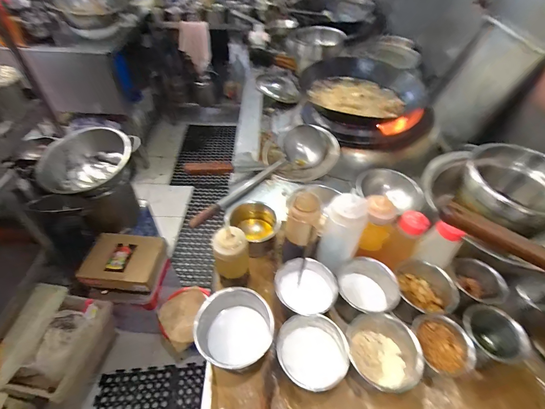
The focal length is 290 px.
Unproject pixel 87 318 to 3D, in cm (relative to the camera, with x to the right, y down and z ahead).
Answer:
(-61.7, 37.9, 95.7)

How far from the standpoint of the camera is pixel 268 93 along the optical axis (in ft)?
4.50

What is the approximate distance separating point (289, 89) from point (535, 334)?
121.4 cm

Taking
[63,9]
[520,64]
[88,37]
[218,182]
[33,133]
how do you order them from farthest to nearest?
[218,182] → [88,37] → [63,9] → [33,133] → [520,64]

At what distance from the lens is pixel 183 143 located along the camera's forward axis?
263.7cm

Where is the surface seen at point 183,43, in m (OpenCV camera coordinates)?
(-0.593, -1.070, 1.903)

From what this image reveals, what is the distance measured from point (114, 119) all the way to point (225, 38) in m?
1.07

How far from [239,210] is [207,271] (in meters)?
0.91

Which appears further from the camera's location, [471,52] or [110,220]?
[110,220]

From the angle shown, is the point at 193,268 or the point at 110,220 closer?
the point at 110,220

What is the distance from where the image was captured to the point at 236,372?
1.762 feet

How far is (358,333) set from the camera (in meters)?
0.58

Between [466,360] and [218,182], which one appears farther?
[218,182]

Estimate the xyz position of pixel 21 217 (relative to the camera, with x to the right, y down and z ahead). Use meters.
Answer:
(-0.802, 0.041, 0.915)

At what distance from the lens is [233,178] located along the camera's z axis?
0.88m

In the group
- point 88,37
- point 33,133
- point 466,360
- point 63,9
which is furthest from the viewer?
point 88,37

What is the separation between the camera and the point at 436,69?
3.996ft

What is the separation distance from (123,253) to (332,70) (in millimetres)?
1091

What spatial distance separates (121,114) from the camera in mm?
1678

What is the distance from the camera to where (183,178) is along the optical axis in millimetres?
2019

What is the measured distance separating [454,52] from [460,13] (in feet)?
1.41

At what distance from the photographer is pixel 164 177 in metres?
2.00

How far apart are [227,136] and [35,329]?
6.145ft
